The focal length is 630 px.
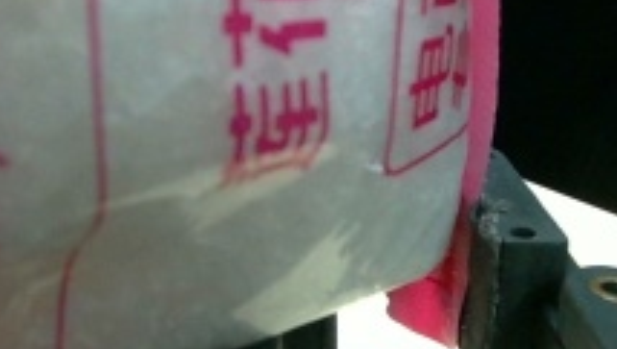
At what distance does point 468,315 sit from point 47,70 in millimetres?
63

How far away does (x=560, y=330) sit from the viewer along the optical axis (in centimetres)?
7.4

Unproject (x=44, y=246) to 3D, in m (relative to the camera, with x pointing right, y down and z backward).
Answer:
(-0.021, 0.006, -0.050)

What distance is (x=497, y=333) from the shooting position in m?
0.079

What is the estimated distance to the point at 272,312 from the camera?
0.065 m

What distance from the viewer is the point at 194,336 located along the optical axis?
61 millimetres

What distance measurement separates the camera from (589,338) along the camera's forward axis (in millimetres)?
66

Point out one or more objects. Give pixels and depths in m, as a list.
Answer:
- bag (82,90): 0.045 m

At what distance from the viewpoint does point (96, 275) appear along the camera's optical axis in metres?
0.054

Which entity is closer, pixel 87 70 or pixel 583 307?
pixel 87 70

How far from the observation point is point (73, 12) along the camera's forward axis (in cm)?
4.3

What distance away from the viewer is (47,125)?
0.148 feet

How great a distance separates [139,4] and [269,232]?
25mm

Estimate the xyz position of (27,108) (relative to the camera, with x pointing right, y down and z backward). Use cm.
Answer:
(-1.9, -0.5, -4.4)
